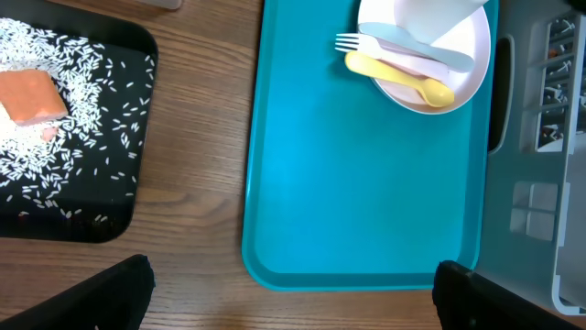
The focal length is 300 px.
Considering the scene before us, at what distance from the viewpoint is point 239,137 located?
313 millimetres

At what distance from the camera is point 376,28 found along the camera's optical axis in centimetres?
33.0

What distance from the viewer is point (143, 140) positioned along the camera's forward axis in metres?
0.285

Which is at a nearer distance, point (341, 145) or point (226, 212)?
point (226, 212)

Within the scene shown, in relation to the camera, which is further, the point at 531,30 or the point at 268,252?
the point at 531,30

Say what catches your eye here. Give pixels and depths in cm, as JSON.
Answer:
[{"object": "black tray", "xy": [129, 196], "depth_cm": 28.2}, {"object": "orange cube", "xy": [32, 95], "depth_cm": 24.1}]

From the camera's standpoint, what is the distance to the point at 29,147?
10.21 inches

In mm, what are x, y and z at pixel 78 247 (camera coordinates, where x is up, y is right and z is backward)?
(-76, -200, -273)

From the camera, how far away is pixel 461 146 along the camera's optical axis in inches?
15.26

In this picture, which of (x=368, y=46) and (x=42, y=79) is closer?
(x=42, y=79)

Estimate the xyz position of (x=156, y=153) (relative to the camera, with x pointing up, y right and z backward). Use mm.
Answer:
(12, -135, -291)

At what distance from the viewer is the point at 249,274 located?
1.036 feet

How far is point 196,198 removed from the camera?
30.1 centimetres

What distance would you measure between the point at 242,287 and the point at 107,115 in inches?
8.51

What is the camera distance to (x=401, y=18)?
350 millimetres

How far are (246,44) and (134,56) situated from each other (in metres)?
0.110

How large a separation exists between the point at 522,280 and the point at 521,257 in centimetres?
2.6

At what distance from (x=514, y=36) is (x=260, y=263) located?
1.371ft
